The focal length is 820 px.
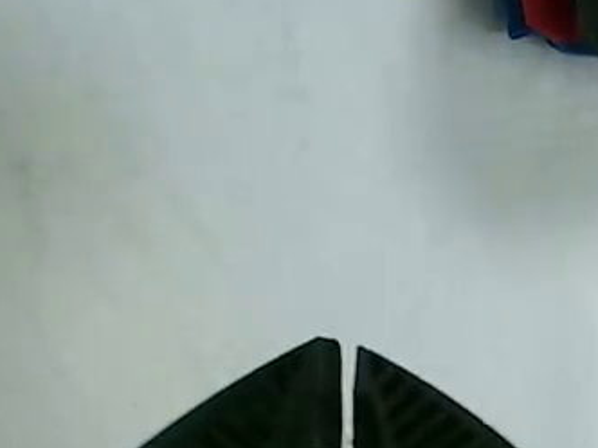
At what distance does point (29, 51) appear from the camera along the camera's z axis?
28.7cm

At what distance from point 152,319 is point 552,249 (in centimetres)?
13.8

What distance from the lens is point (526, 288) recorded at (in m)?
0.266

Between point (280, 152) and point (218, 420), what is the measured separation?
171 millimetres

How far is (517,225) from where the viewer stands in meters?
0.266

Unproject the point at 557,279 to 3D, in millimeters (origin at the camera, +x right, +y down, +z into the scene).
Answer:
(85, 18, 265)

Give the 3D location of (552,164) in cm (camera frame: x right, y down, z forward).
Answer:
(8.3, -1.9, 26.3)

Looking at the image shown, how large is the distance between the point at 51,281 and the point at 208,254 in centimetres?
5.6

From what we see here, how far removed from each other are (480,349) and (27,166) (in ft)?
0.547

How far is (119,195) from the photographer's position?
0.937 feet

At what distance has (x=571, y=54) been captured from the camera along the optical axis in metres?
0.253

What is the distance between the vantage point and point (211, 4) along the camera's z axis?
0.907 feet

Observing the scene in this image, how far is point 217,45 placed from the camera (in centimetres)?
27.7

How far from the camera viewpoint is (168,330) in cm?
28.6

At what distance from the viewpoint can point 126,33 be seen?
0.924 ft

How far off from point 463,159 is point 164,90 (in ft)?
0.338

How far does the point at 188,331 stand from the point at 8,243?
0.070m

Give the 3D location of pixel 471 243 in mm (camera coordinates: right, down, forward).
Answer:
(57, 7, 268)
